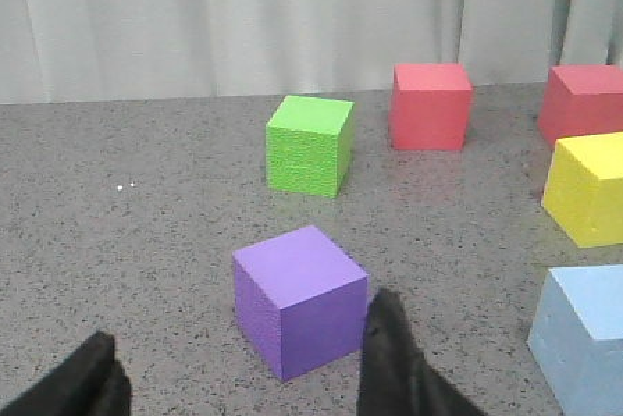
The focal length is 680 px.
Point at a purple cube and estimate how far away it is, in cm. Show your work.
Position in the image: (302, 292)
Edges: (276, 237), (329, 360)
Span in pixels = sqrt((329 - 276)**2 + (360 - 237)**2) = 134 px
Actual span ~ 8.2 cm
Distance from the camera = focal length * actual span / span in pixels = 680 * 8.2 / 134 = 41.6 cm
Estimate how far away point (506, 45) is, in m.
0.713
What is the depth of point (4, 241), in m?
0.538
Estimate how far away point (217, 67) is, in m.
0.728
